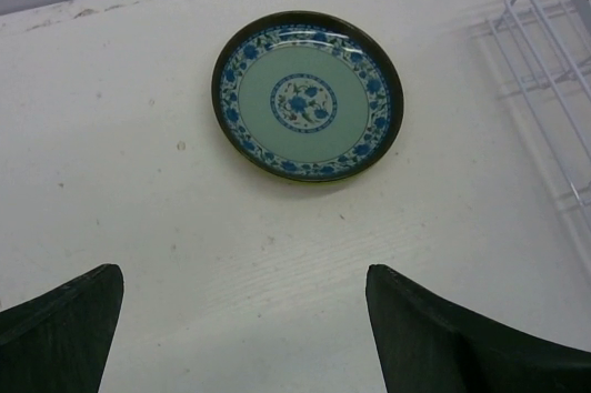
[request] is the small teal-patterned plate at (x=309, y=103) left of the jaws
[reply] no
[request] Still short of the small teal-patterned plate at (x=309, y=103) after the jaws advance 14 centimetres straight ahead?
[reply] yes
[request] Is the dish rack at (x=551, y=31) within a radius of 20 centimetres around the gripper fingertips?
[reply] no
